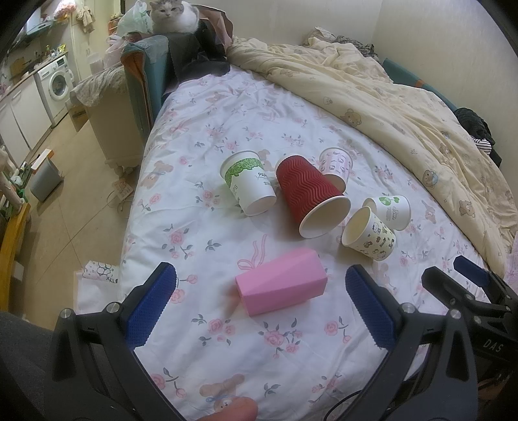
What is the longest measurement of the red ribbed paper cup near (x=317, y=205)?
close to 13.3 centimetres
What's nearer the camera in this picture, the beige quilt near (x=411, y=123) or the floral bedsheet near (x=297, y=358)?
The floral bedsheet is the nearer one.
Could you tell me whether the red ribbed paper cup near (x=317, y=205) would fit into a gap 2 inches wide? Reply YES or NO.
NO
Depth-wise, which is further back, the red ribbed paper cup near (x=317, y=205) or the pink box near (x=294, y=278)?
The more distant is the red ribbed paper cup.
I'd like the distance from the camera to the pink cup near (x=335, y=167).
32.1 centimetres from the camera.
